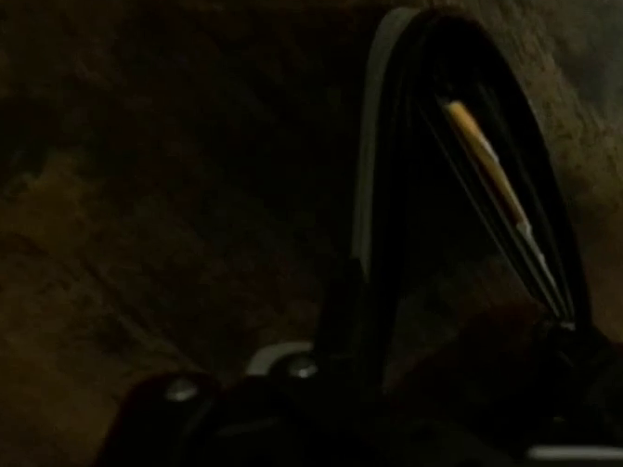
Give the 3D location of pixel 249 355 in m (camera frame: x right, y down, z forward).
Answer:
(-0.025, 0.052, 0.296)

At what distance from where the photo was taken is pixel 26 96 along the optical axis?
0.264 m

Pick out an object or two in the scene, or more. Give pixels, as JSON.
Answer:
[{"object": "wallet", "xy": [539, 182]}]

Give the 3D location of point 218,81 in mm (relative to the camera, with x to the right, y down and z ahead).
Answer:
(-33, -57, 264)

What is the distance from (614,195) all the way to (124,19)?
215mm

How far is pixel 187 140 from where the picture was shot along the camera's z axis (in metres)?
0.269

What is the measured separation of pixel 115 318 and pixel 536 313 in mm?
177

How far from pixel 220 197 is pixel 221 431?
0.564ft

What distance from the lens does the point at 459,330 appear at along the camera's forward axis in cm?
29.7

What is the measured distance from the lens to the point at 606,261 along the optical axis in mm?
306

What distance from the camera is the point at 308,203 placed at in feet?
0.910

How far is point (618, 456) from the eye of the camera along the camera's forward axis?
0.090 metres

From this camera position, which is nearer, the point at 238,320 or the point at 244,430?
the point at 244,430

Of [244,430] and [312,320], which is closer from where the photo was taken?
[244,430]

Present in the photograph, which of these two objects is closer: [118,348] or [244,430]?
[244,430]

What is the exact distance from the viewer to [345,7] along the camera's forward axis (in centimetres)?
26.1

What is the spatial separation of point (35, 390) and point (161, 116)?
0.403 ft

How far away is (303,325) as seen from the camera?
0.293 meters
